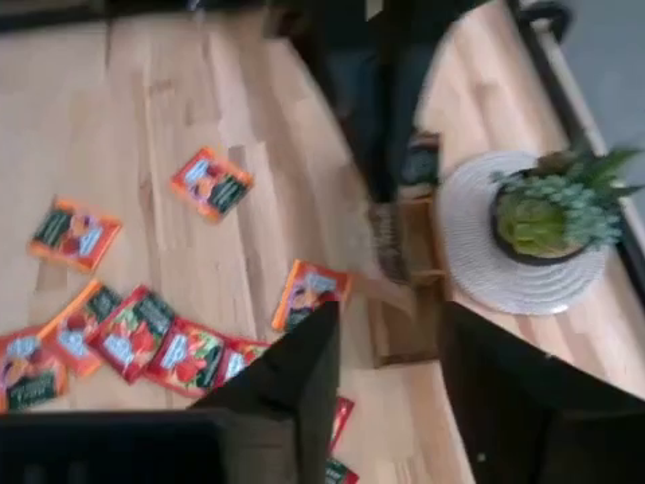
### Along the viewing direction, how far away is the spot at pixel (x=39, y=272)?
47.3 centimetres

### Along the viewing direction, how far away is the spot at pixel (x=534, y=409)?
5.9 centimetres

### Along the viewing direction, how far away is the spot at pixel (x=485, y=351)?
7.5 centimetres

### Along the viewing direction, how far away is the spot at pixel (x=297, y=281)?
46.1 centimetres

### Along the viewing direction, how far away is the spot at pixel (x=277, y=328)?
44.4 centimetres

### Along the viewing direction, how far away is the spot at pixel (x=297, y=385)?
6.5 centimetres

